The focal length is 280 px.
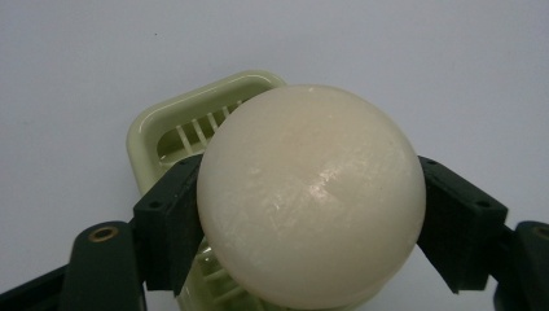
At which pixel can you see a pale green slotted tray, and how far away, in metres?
(196, 123), 0.148 metres

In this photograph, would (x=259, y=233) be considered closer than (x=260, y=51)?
Yes

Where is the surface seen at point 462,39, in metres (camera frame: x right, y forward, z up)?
(0.141, 0.209, 0.087)

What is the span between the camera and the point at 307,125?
73 mm

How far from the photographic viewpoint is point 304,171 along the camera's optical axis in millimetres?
68

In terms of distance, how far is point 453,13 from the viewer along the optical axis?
0.725 feet

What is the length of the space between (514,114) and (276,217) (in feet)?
0.652

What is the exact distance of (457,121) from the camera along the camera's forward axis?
0.178 metres

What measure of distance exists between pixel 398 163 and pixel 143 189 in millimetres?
101

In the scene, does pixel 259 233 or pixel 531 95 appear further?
pixel 531 95

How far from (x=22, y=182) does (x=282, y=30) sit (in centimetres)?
18.7

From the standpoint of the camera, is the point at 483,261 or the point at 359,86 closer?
the point at 483,261

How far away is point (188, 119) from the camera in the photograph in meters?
0.146

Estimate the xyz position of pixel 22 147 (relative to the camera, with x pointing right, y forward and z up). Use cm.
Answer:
(-14.5, 16.0, 0.5)

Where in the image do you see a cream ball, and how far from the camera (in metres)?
(311, 195), 0.066 metres

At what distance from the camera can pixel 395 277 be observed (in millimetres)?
137

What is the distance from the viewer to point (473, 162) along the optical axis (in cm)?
16.5

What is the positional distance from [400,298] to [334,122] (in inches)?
4.21

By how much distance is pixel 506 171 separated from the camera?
0.537ft
